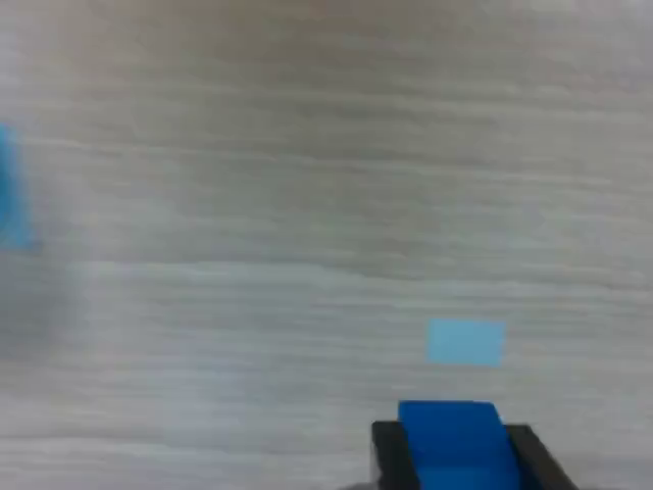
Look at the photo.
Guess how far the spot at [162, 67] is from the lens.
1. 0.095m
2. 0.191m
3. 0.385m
2.
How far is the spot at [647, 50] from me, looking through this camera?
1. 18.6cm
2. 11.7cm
1.
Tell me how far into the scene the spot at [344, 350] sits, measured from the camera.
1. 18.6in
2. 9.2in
2.
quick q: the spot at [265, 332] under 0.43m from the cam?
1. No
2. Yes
2.
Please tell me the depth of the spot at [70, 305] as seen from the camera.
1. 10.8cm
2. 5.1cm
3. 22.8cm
3.
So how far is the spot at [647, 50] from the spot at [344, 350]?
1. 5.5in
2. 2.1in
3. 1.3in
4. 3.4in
1.
